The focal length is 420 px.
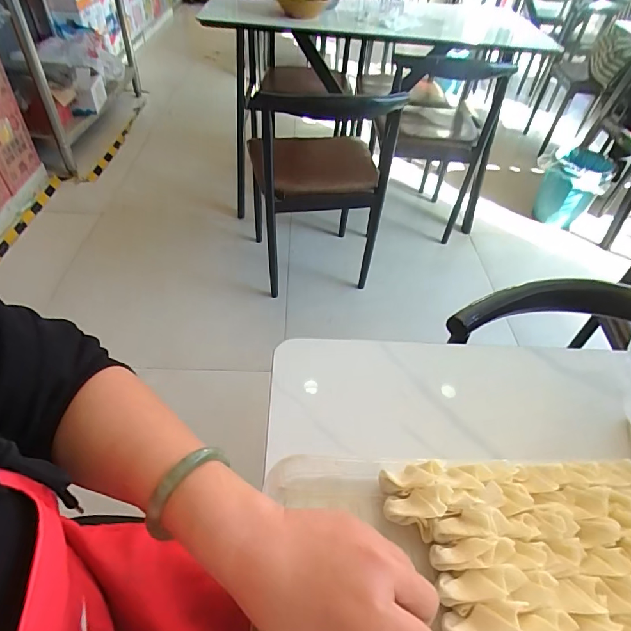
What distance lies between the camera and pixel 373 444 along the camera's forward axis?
36.2 centimetres

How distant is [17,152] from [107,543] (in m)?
1.723

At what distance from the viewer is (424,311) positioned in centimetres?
155.8

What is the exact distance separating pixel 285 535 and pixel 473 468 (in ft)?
0.516

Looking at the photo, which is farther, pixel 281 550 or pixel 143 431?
pixel 143 431

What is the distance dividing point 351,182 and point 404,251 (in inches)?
19.41

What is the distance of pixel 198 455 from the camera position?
27.0 centimetres

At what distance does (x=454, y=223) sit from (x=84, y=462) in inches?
64.49

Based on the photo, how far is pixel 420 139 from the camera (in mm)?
1529

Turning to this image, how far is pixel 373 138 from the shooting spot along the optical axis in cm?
169.8

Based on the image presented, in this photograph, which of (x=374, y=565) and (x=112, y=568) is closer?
(x=374, y=565)

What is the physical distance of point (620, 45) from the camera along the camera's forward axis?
181.7cm

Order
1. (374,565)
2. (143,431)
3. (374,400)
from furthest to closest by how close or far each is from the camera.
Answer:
(374,400) → (143,431) → (374,565)

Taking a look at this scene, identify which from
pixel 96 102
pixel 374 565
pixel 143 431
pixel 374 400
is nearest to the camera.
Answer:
pixel 374 565

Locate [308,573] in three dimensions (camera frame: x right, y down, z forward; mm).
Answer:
(-4, 138, 226)

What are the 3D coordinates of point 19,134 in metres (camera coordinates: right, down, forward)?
(-1.148, -0.704, 1.639)

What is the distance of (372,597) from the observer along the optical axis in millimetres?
217

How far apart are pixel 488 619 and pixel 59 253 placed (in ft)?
6.175

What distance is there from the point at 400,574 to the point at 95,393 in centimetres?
22.5

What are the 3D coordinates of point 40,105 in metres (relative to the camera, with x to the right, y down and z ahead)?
(-1.085, -0.830, 1.667)

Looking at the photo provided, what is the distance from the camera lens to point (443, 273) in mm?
1618

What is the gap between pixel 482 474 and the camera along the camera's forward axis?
1.035 feet

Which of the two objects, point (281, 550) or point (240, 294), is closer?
point (281, 550)
